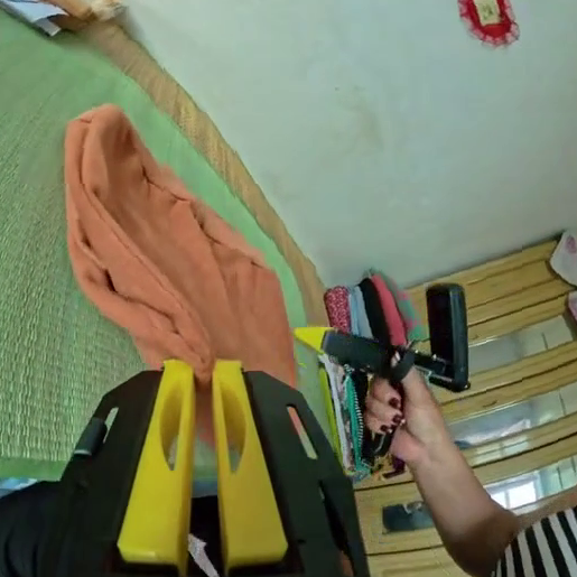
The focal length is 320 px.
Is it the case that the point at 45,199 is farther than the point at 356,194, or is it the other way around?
the point at 356,194

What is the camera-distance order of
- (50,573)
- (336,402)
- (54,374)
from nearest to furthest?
(50,573), (54,374), (336,402)

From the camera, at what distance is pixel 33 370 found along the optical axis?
0.148 metres

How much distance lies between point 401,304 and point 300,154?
2.614 ft

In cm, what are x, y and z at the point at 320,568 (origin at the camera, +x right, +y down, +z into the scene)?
(1.1, 5.6, 4.9)

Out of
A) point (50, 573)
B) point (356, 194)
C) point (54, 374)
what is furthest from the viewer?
point (356, 194)

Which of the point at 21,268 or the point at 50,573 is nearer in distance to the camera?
the point at 50,573

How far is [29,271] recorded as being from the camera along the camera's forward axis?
17.7 cm

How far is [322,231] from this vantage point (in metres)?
1.357

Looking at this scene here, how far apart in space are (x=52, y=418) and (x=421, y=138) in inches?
49.56

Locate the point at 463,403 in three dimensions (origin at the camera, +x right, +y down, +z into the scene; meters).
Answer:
(0.905, 0.504, 1.418)

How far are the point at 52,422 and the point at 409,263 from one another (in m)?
1.687

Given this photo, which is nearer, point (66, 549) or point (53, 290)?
point (66, 549)

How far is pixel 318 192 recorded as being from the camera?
3.899ft

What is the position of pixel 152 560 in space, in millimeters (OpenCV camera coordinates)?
(-25, 55, 43)

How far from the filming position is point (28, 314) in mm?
162

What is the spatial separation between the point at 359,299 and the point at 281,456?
1436 mm

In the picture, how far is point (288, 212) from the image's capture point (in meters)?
1.240

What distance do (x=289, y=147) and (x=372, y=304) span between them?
0.761 m

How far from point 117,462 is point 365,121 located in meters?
1.129

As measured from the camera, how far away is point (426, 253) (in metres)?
1.579

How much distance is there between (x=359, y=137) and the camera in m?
1.022

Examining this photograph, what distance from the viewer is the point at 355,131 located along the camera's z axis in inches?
39.51
